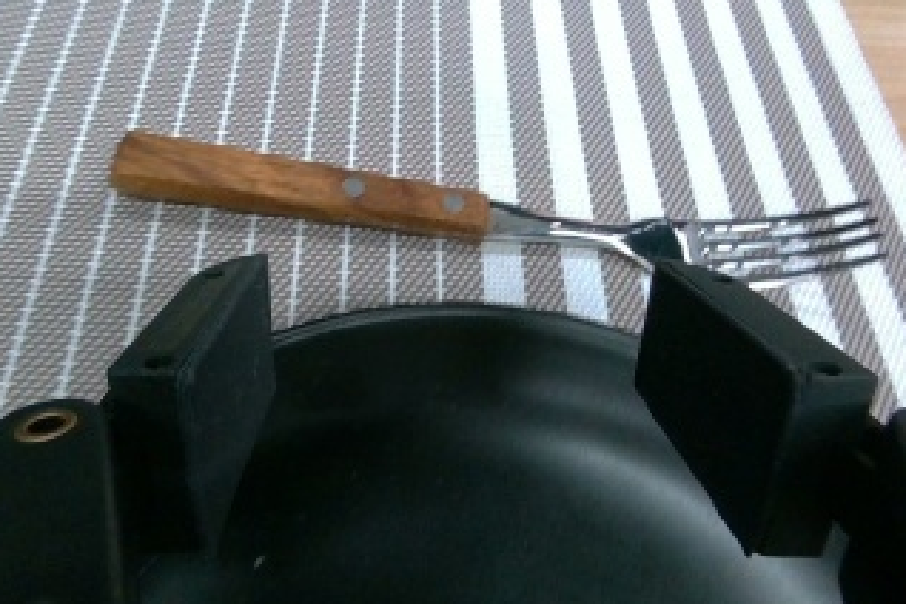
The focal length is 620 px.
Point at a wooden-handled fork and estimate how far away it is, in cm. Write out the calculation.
Position in the image: (482, 212)
Edges: (111, 175), (882, 252)
Size in pixels = sqrt((882 - 111)**2 + (252 - 175)**2) = 775 px
True size ~ 22.5 cm
Distance = focal length * true size / size in pixels = 620 * 22.5 / 775 = 18.0 cm
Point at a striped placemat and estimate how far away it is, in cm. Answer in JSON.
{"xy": [12, 269], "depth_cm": 15.7}
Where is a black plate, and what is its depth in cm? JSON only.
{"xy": [440, 482], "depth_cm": 13.5}
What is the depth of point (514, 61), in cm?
20.9
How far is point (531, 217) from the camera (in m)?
0.177
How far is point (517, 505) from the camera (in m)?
0.135
